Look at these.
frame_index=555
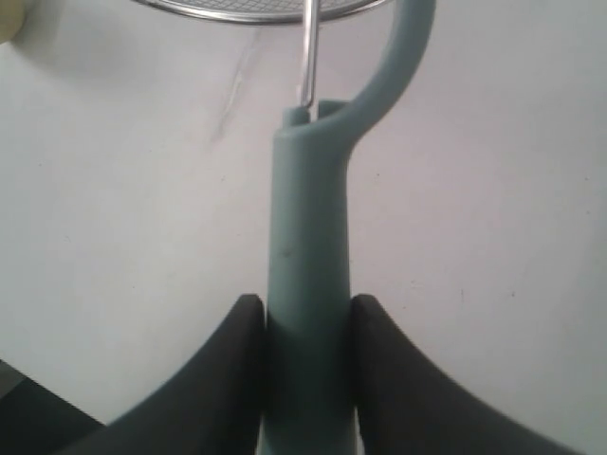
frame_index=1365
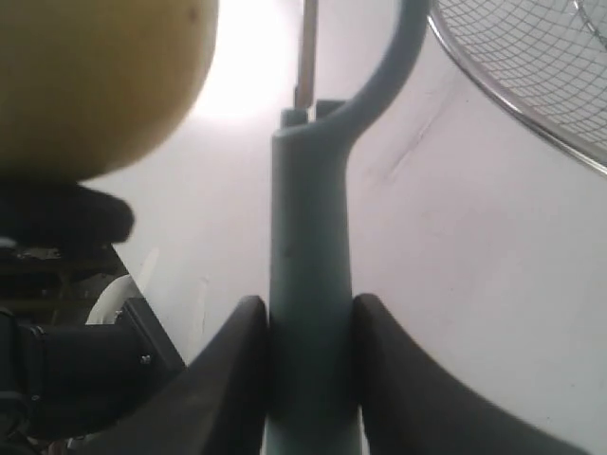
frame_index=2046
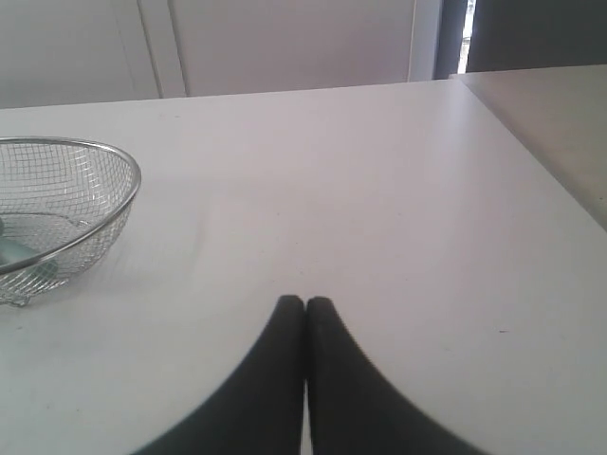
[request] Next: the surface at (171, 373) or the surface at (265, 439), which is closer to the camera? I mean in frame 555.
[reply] the surface at (265, 439)
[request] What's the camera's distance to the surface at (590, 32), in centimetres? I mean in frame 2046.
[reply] approx. 90.3 cm
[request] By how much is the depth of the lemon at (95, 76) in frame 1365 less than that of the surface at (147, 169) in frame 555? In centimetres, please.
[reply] 25.6 cm
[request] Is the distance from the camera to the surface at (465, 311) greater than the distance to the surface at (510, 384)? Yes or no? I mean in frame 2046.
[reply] yes
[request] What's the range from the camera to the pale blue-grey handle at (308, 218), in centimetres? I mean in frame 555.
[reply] approx. 10.6 cm
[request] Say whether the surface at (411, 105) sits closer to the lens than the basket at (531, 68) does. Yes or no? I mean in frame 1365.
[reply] no
